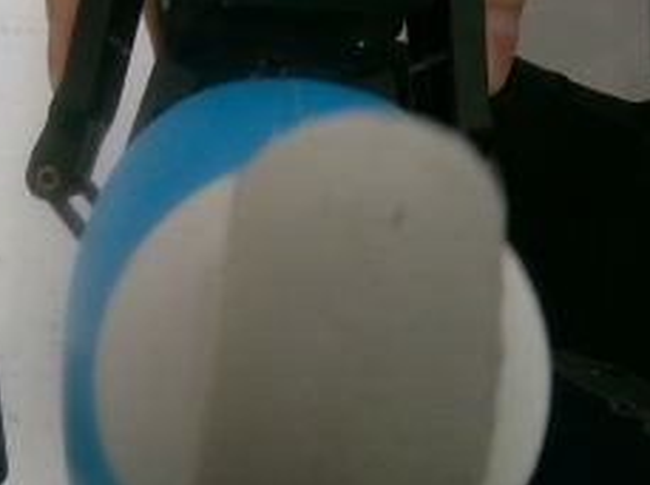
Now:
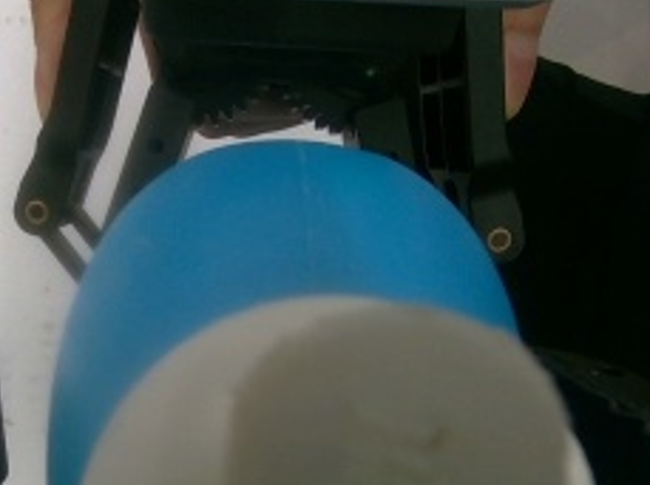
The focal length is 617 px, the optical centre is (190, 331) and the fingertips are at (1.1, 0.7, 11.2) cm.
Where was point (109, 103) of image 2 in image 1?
[116, 79]
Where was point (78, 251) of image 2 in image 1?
[83, 217]
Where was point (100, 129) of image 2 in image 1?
[107, 103]
